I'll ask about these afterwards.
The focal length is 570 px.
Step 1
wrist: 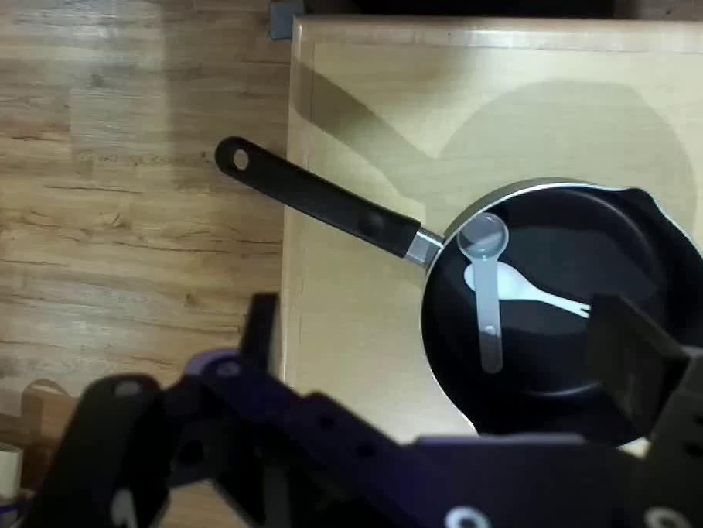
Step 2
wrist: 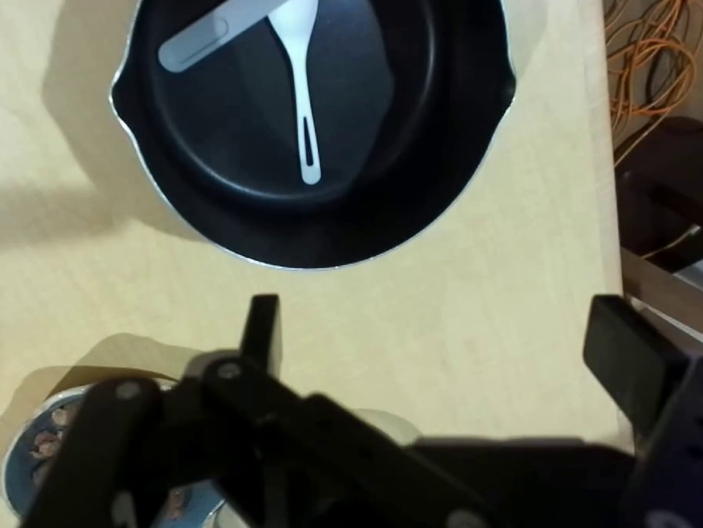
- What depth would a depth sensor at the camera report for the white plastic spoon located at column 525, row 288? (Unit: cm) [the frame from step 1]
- 49.4 cm
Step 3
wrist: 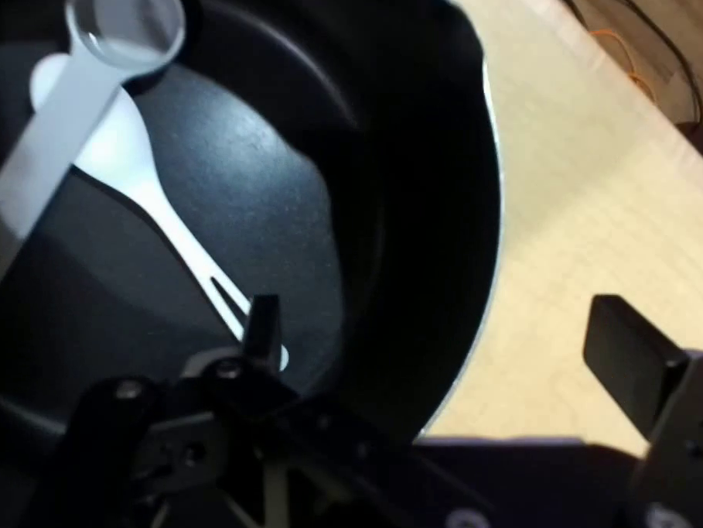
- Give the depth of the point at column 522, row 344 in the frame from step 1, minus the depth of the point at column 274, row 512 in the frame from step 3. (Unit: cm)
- 41.1 cm
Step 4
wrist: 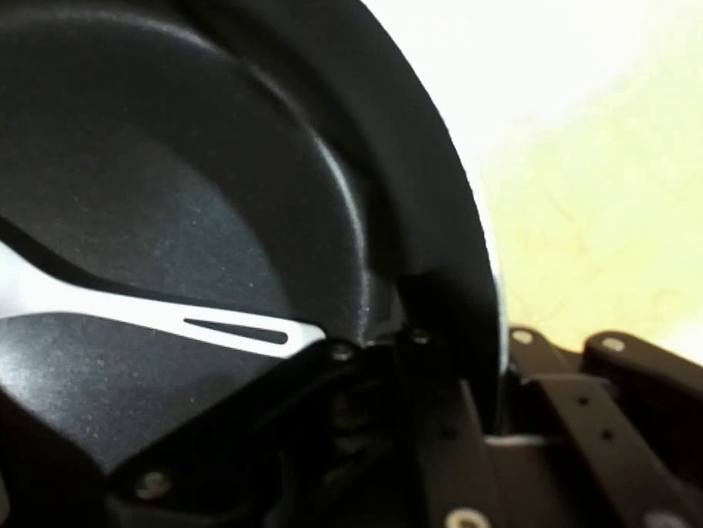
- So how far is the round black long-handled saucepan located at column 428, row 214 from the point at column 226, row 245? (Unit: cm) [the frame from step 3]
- 8.5 cm
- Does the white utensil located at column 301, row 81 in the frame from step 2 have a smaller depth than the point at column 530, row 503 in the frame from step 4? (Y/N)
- N
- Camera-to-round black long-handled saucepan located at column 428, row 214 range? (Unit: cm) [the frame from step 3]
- 22.4 cm
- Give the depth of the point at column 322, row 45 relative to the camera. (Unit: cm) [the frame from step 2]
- 36.3 cm
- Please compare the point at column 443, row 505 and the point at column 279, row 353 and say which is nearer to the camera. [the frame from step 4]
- The point at column 443, row 505
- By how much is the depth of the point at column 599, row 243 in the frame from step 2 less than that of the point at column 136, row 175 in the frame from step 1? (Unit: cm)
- 85.4 cm
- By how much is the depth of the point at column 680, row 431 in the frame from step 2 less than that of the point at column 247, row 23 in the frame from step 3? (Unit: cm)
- 14.8 cm
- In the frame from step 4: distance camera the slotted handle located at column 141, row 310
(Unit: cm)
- 18.3 cm
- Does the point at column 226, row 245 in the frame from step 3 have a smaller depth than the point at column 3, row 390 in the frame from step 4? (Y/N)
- N
